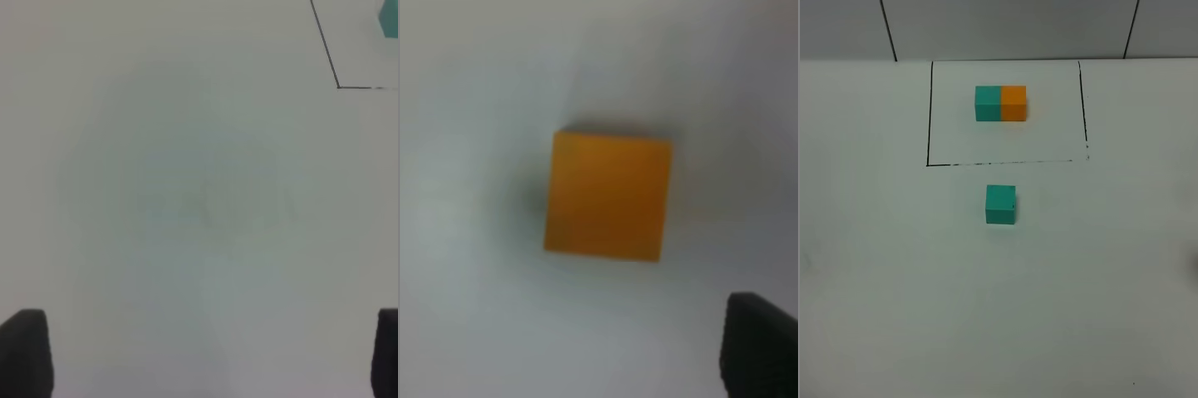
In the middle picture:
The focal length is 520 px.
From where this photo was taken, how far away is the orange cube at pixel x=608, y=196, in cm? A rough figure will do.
17 cm
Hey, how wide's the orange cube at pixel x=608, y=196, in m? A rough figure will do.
0.04 m
